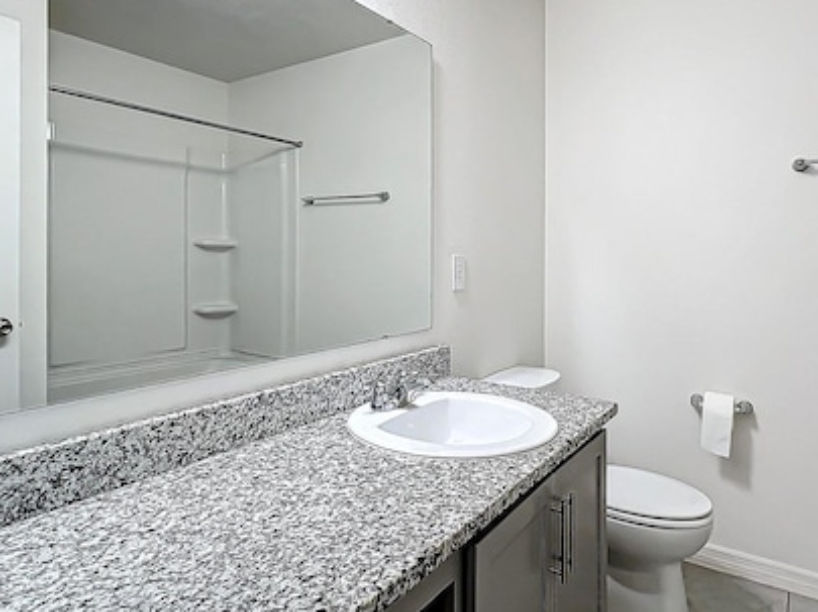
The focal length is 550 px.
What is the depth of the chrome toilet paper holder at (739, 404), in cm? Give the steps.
Endpoints: (689, 402), (753, 412)
True size ≈ 23.7 cm
Size in the image = √((753 - 689)² + (412 - 402)²) = 65 px
Depth = focal length × true size / size in the image = 550 × 23.7 / 65 = 200.5 cm
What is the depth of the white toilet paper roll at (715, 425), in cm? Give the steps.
Endpoints: (719, 393), (713, 455)
True size ≈ 22.7 cm
Size in the image = √((719 - 713)² + (455 - 393)²) = 62 px
Depth = focal length × true size / size in the image = 550 × 22.7 / 62 = 201.4 cm
